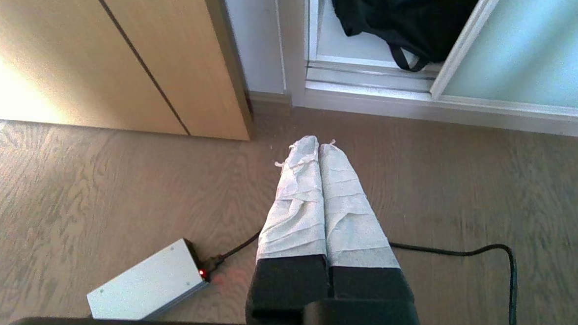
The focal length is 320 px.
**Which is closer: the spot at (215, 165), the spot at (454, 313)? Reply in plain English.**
Measured from the camera, the closer of the spot at (215, 165) and the spot at (454, 313) is the spot at (454, 313).

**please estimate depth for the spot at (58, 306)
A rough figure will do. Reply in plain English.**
The spot at (58, 306) appears at a camera distance of 0.67m.

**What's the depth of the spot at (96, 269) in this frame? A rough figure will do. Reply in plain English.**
The depth of the spot at (96, 269) is 0.70m.

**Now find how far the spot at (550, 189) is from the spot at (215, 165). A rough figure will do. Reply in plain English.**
A string stretched from the spot at (215, 165) to the spot at (550, 189) would measure 0.79m.

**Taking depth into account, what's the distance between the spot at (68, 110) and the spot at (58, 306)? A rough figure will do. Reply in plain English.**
Measured in 3D, the distance from the spot at (68, 110) to the spot at (58, 306) is 0.44m.

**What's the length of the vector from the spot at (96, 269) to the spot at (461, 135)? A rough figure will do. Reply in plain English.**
As the crow flies, the spot at (96, 269) to the spot at (461, 135) is 0.92m.

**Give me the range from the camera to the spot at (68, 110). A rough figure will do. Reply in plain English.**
Seen from the camera, the spot at (68, 110) lies at a depth of 0.76m.

